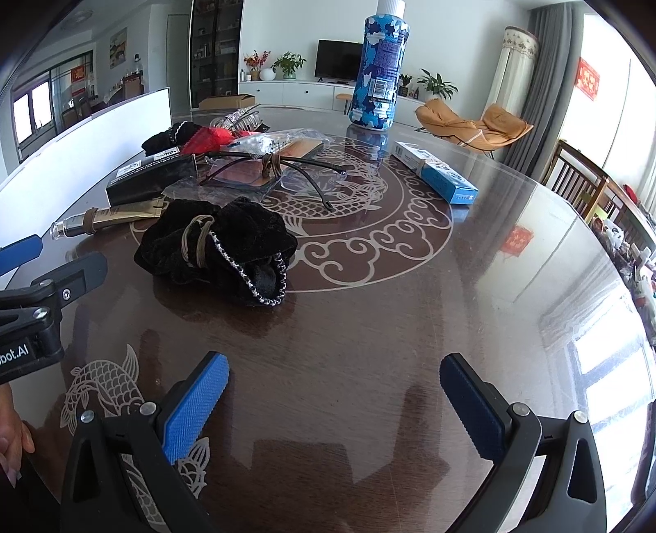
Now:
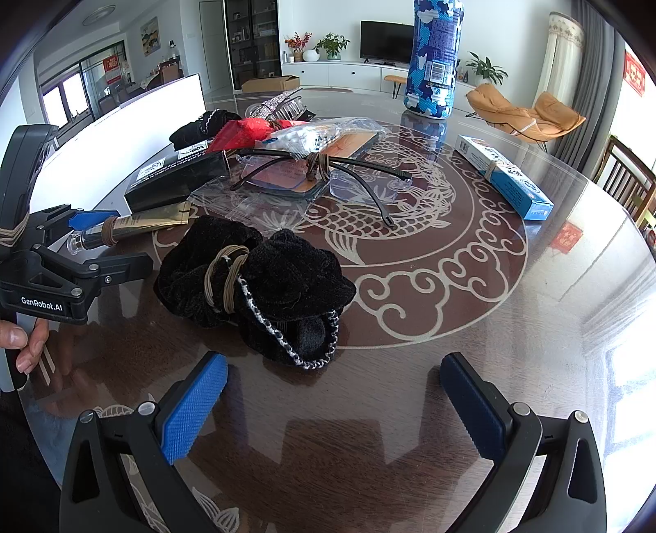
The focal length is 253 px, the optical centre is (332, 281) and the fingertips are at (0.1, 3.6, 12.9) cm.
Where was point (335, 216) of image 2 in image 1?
[284, 204]
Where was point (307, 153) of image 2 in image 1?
[263, 154]
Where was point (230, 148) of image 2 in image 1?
[199, 152]
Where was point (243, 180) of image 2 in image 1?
[209, 177]
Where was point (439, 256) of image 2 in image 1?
[370, 229]
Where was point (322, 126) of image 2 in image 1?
[276, 134]
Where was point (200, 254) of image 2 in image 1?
[179, 222]
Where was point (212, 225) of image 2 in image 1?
[185, 203]
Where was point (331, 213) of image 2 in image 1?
[281, 202]
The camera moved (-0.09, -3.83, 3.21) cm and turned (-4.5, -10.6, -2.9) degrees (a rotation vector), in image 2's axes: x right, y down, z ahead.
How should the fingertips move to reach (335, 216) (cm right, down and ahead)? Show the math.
Match in image 1: (284, 204)
Lens distortion: too large to triangulate
Depth by eye ≈ 17.6 cm
Right of the camera = (x - centre x) * depth / focal length = (335 - 332) * 17.6 / 253 = 0.2 cm
Down from the camera = (y - centre y) * depth / focal length = (216 - 281) * 17.6 / 253 = -4.5 cm
Offset = (right, down, depth) - fingertips = (0.2, -4.5, 17.6) - (0.1, 3.6, 12.9) = (0.1, -8.1, 4.7) cm
Is that point where the fingertips would close? no
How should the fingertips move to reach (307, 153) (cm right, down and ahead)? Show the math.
Match in image 1: (263, 154)
Lens distortion: too large to triangulate
Depth by eye ≈ 15.9 cm
Right of the camera ≈ -1.7 cm
Down from the camera ≈ -8.9 cm
Offset = (right, down, depth) - fingertips = (-1.7, -8.9, 15.9) - (0.1, 3.6, 12.9) = (-1.8, -12.5, 3.0) cm
Is that point where the fingertips would close? no
